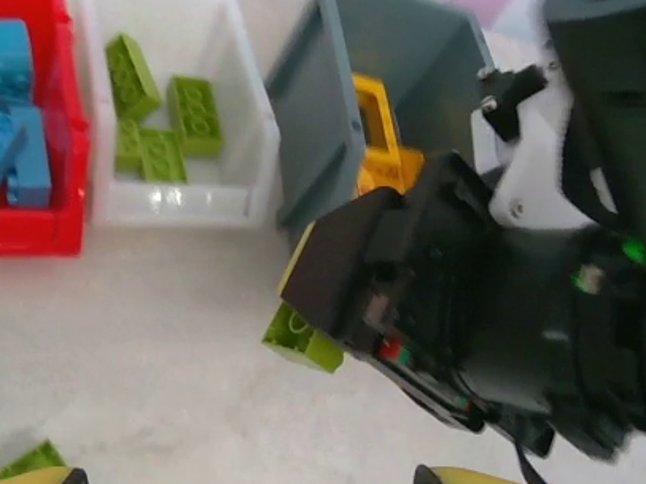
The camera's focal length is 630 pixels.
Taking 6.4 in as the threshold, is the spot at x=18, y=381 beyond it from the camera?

Yes.

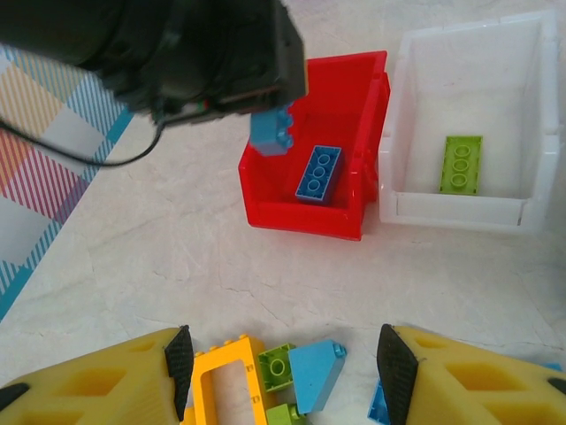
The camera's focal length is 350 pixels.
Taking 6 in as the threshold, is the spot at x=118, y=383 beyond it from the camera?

No.

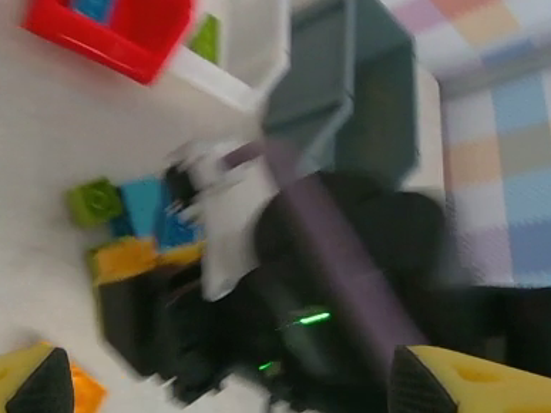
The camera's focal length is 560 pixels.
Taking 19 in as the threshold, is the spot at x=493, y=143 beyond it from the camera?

Yes.

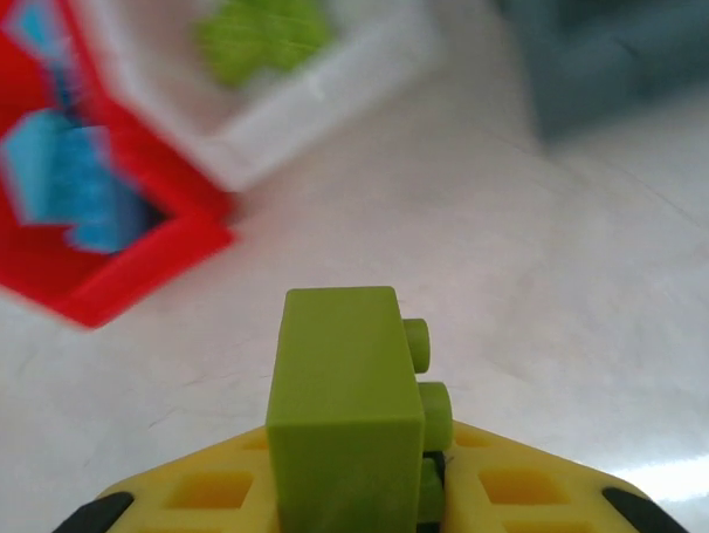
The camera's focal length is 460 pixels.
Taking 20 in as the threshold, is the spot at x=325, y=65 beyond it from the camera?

No.

